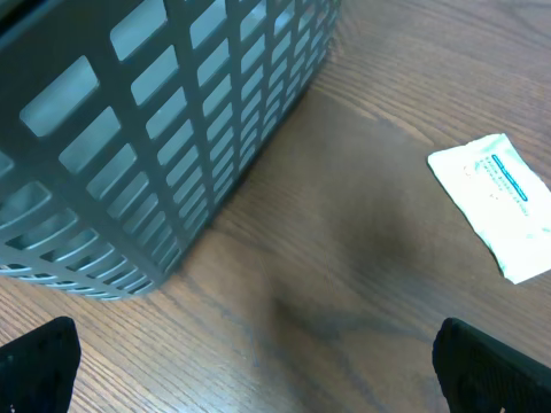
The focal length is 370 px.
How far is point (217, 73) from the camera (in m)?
0.185
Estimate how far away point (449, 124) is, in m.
0.382
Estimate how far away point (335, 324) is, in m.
0.301
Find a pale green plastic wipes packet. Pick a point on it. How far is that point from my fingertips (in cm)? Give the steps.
Where the fingertips would meet: pixel (249, 338), depth ~ 9.5 cm
Pale green plastic wipes packet: pixel (524, 224), depth ~ 31.8 cm
Ahead = object depth - fingertip depth = 31.8 - 9.5 = 22.3 cm
Right of the fingertips ~ 23.4 cm
Down from the fingertips ~ -1.9 cm
Straight-line distance = sqrt(ahead**2 + right**2 + down**2) = sqrt(22.3**2 + 23.4**2 + (-1.9)**2) = 32.4 cm
